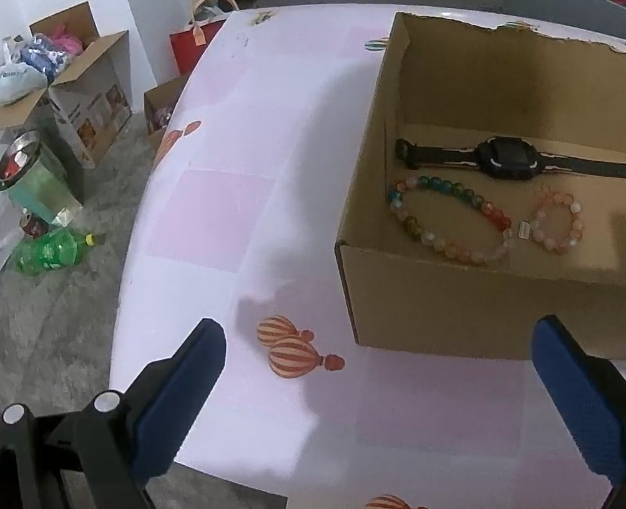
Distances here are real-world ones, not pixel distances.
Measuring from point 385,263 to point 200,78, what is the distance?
42.7 cm

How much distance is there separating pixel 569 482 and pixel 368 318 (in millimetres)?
164

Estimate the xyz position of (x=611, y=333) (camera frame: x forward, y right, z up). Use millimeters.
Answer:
(151, 151, -46)

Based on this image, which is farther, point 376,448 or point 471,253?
point 471,253

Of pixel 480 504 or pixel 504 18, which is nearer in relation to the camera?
pixel 480 504

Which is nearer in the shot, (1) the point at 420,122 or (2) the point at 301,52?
(1) the point at 420,122

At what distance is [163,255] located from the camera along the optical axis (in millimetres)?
298

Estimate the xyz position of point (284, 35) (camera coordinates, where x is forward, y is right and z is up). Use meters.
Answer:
(0.478, -0.051, 0.304)

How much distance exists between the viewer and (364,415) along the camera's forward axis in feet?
0.70

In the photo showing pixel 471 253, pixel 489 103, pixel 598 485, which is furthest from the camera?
pixel 489 103

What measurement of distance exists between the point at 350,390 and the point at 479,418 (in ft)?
0.26

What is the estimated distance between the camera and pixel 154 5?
97.6 centimetres

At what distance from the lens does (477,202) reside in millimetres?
268

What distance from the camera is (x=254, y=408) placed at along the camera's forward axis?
0.734ft

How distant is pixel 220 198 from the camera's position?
0.32 metres

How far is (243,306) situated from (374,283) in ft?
0.43

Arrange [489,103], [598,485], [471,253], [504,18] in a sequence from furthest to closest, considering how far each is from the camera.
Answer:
1. [504,18]
2. [489,103]
3. [471,253]
4. [598,485]

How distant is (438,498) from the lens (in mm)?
178

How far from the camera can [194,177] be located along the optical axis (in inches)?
13.45

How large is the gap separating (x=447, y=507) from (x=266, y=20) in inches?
24.96

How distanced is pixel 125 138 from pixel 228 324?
3.873 feet

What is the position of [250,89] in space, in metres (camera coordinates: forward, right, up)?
(0.409, -0.077, 0.186)

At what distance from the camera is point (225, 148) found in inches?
14.07
